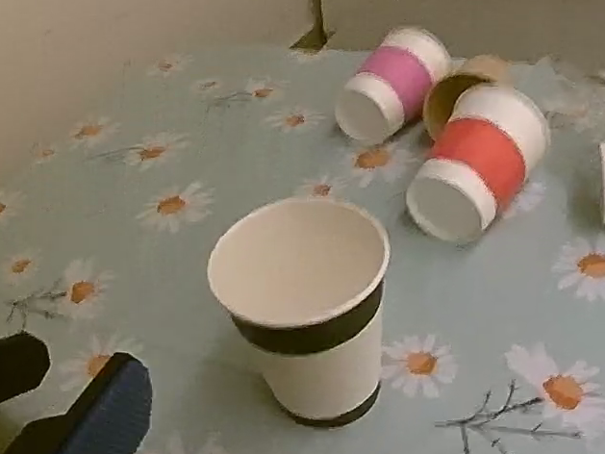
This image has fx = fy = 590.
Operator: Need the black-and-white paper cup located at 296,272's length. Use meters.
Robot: 0.099 m.
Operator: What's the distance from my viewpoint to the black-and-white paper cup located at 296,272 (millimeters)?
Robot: 234 mm.
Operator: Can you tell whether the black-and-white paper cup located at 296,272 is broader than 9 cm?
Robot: Nope.
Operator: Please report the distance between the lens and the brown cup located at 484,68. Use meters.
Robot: 0.444 m.
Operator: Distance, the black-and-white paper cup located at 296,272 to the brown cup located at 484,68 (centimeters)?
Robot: 27.0 cm.
